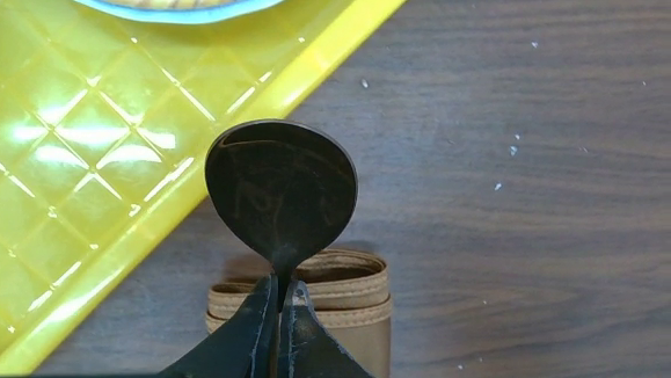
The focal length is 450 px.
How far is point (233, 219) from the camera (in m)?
0.129
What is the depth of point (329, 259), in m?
0.218
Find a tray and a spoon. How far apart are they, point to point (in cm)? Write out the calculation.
Tray: at (77, 117), depth ≈ 20.5 cm
Spoon: at (281, 179), depth ≈ 12.2 cm
Offset in the image plane ≈ 10.5 cm
Depth offset = 20.5 − 12.2 = 8.3 cm
Distance = √(offset in the image plane² + depth offset²) = √(10.5² + 8.3²) = 13.4 cm
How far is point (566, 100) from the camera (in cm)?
22.6
